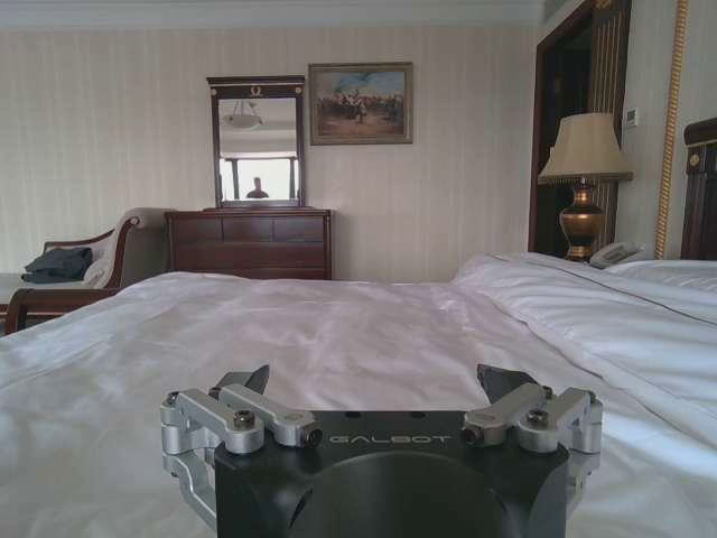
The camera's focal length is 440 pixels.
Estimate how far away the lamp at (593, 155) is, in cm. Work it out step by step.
Actual span: about 59.3 cm
Edges: (563, 230), (610, 114)
Span in the image = sqrt((610 - 563)^2 + (230 - 114)^2) = 125 px
Distance = focal length * actual span / span in the image = 440 * 59.3 / 125 = 208.7 cm
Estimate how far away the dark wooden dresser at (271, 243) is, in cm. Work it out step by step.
Actual span: about 112.9 cm
Edges: (169, 243), (329, 243)
Span in the image = 329 - 169 = 160 px
Distance = focal length * actual span / span in the image = 440 * 112.9 / 160 = 310.5 cm
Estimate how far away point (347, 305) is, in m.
1.093
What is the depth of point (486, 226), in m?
3.522
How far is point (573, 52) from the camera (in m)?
3.135
